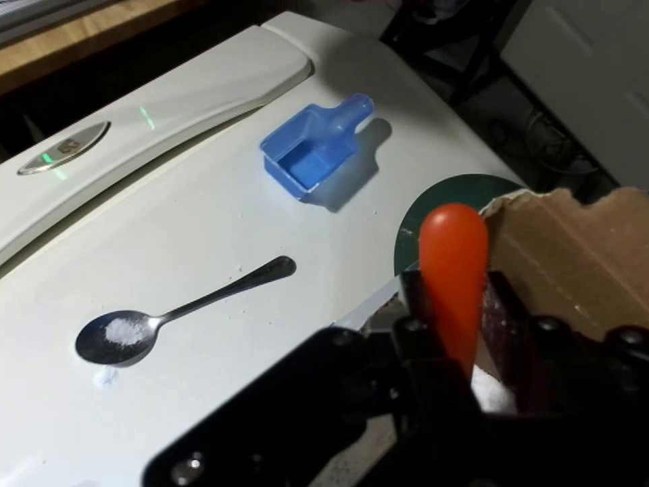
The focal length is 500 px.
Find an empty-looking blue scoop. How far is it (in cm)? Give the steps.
Position in the image: (311, 144)
Endpoints: (274, 177), (366, 96)
Span in the image = sqrt((366 - 274)**2 + (177 - 96)**2) = 123 px
True span ~ 12.0 cm
Distance = focal length * true span / span in the image = 500 * 12.0 / 123 = 48.8 cm
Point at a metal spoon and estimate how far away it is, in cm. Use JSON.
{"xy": [116, 339], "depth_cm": 37.8}
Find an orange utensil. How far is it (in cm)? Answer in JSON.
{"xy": [453, 237], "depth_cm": 15.3}
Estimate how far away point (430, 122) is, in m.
0.55
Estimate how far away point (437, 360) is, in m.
0.11
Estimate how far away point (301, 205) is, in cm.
47.2
